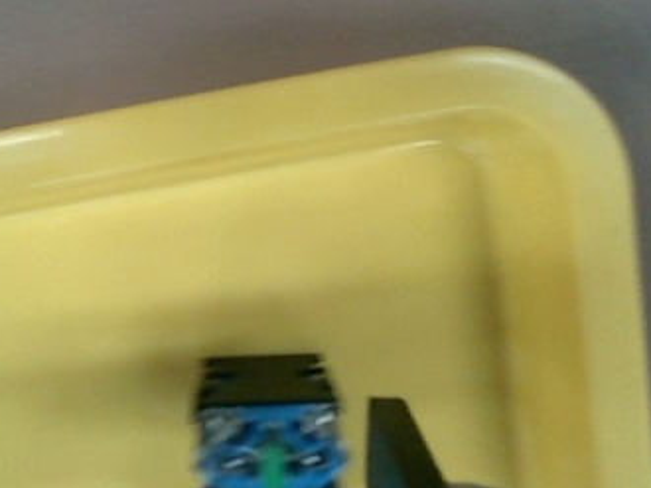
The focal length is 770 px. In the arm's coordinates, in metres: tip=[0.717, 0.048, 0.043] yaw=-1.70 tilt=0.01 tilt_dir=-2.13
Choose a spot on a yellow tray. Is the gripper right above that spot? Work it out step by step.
Yellow tray: pixel (415, 220)
Going straight down, the gripper lands at: (183, 341)
Gap right in the picture ≈ 0.063 m
Gap up in the picture ≈ 0.032 m
Picture right, in the arm's axes = (cos(yaw), sin(yaw)) = (cos(-1.70), sin(-1.70)) = (-0.129, -0.992)
Picture up, in the arm's axes = (-sin(yaw), cos(yaw)) = (0.992, -0.129)
Move = gap right × picture right + gap up × picture up = 0.063 × (-0.129, -0.992) + 0.032 × (0.992, -0.129) = (0.024, -0.067) m
New position = tip + move = (0.717, 0.048) + (0.024, -0.067) = (0.741, -0.019) m
Length of the move = √(0.024² + (-0.067)²) = 0.071 m
Lined up (within 0.02 m)? 0.071 ≥ 0.02, so no
